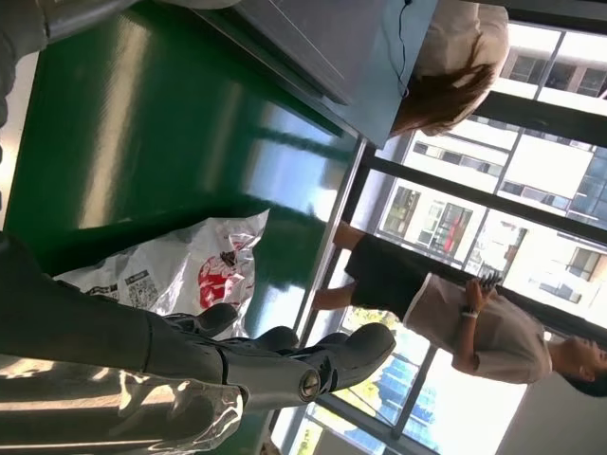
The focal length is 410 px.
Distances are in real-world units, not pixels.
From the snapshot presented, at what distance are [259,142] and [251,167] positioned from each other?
0.036m

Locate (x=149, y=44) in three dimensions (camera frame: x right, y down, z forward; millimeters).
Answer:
(-133, -158, 344)

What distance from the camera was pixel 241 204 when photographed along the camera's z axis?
58.9cm

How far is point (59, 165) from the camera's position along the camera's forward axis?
0.315 m

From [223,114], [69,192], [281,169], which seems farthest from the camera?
[281,169]

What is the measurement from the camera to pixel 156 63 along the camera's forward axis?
14.15 inches

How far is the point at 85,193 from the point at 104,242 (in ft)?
0.194

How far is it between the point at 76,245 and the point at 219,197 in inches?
8.10

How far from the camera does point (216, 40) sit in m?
0.409

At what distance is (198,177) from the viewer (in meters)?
0.477

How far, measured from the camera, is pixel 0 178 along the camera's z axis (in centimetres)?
27.5

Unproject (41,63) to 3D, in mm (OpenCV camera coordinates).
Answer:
(-182, -114, 273)

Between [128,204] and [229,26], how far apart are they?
0.193m

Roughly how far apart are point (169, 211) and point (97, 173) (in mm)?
113

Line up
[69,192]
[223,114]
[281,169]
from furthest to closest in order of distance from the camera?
[281,169]
[223,114]
[69,192]

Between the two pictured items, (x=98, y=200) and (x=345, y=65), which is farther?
(x=345, y=65)

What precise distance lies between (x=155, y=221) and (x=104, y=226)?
0.066 m

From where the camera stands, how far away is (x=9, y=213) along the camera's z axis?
0.295 meters

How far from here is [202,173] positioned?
481 mm

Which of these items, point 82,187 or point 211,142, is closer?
point 82,187

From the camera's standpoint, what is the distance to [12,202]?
29.3 centimetres

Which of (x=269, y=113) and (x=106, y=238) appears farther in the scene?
(x=269, y=113)

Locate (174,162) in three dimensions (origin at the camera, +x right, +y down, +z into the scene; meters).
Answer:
(-0.138, -0.070, 0.432)
